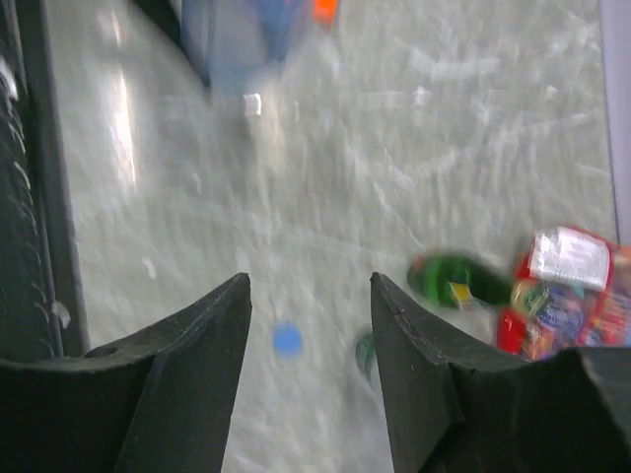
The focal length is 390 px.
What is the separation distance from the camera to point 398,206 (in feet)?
1.587

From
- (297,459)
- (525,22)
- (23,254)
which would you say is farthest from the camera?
(525,22)

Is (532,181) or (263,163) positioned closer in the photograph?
(263,163)

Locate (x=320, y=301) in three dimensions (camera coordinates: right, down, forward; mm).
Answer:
(-2, 80, 464)

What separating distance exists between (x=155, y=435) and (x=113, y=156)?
16.12 inches

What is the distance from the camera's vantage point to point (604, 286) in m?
0.477

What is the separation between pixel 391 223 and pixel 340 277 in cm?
9.3

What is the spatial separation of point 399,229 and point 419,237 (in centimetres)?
2.9

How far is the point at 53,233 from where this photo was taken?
1.315 feet

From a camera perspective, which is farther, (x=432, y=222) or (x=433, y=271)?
(x=432, y=222)

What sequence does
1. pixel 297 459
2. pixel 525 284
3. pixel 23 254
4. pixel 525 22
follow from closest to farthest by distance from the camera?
pixel 525 284 < pixel 23 254 < pixel 297 459 < pixel 525 22

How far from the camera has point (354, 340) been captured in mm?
474

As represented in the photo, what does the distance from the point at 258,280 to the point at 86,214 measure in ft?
0.639

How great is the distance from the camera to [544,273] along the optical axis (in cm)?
46.8

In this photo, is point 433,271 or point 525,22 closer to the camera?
point 433,271

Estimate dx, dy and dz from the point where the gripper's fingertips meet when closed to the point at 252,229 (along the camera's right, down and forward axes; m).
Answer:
(-0.075, -0.024, 0.295)

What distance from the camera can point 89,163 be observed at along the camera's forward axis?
0.405 m

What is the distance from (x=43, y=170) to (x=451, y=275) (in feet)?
1.421

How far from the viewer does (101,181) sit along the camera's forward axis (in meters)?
0.407

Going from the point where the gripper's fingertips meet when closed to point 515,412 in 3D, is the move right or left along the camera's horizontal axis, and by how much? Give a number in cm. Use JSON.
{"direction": "right", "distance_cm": 2.6}

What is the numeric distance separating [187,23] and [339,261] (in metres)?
0.300

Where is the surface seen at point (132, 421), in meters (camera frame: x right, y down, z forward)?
(-0.030, 0.029, 0.060)

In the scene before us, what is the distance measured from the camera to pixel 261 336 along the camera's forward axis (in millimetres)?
449

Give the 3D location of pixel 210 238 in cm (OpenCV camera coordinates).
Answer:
(-12.6, 0.5, 43.4)

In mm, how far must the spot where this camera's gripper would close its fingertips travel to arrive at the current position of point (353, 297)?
332

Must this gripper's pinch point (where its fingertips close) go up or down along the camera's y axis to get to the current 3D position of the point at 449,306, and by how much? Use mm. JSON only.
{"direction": "down", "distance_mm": 59}

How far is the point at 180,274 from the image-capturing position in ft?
1.402
